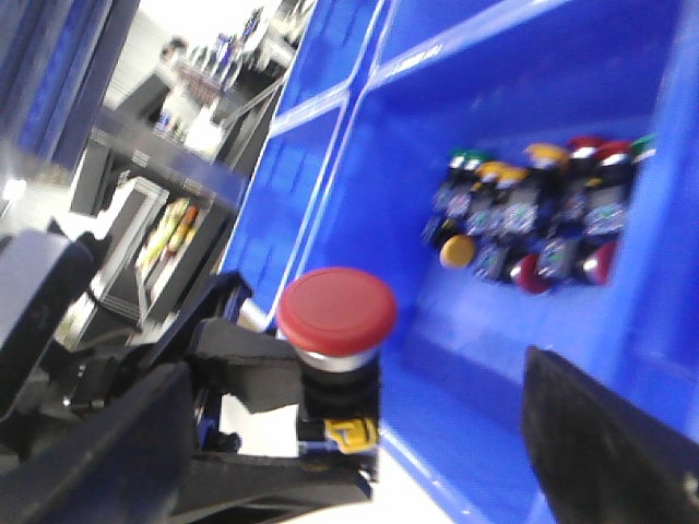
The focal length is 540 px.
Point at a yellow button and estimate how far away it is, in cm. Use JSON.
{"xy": [457, 253], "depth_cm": 60.0}
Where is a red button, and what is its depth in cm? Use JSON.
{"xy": [335, 311], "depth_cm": 16.4}
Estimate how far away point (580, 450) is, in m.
0.09
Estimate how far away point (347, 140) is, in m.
0.63
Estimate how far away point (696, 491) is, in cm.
6.6
